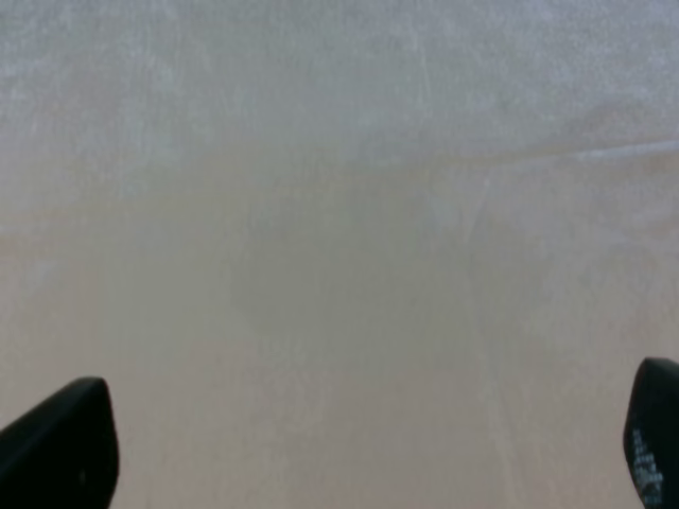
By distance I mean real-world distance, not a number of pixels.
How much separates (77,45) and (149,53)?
61mm

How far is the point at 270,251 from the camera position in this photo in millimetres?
408

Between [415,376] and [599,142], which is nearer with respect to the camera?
[415,376]

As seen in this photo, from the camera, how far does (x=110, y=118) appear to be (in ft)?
1.547

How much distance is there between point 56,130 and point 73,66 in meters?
0.069

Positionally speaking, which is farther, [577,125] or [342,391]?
[577,125]

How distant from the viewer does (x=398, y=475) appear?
32.2 cm

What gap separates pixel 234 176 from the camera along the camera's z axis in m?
0.444

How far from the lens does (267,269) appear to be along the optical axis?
15.77 inches

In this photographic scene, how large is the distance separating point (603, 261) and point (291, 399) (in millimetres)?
204

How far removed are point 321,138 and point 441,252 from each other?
12.7 cm

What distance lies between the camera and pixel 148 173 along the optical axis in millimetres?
443

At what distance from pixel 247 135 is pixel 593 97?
0.826 ft

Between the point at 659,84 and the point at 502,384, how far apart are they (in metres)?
0.273

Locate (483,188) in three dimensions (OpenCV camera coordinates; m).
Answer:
(0.097, -0.041, 0.430)

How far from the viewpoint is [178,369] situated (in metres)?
0.363

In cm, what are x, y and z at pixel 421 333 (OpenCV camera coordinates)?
(4.8, 4.8, 36.9)

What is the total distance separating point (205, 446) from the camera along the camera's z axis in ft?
1.102

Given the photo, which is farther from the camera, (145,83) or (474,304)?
(145,83)

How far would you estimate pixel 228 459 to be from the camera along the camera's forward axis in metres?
0.332

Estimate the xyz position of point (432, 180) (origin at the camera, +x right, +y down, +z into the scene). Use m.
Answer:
(0.064, -0.047, 0.436)
